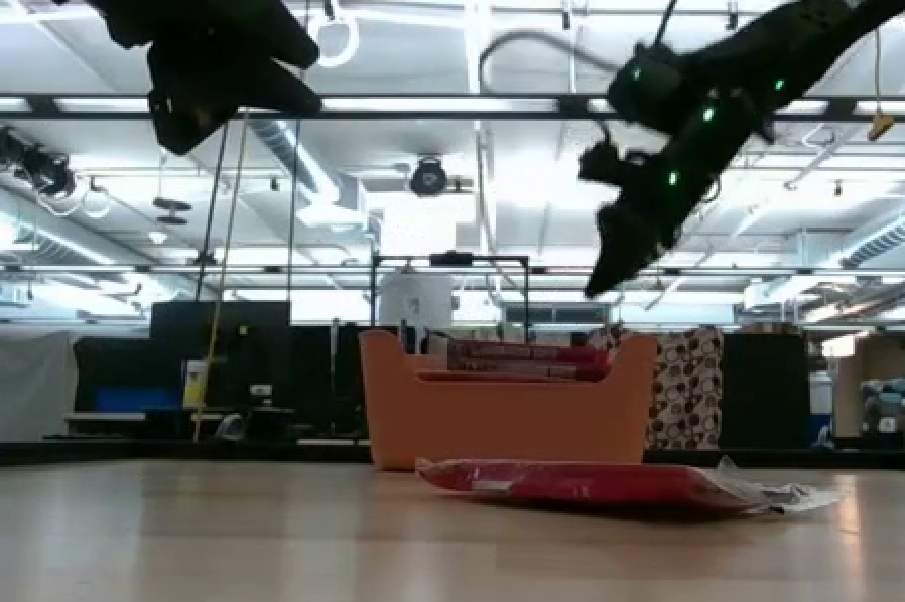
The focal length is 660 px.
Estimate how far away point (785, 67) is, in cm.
52.9
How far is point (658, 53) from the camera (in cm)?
61.0
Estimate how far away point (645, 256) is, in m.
0.540
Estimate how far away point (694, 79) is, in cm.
58.7
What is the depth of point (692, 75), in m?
0.581
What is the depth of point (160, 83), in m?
0.357
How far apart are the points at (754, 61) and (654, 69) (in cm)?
9.3
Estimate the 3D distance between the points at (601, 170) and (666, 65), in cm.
11.6
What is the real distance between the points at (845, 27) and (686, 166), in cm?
15.5
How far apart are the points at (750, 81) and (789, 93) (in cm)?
5.0
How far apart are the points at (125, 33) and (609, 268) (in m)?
0.412
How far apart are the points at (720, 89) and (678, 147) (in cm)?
7.3
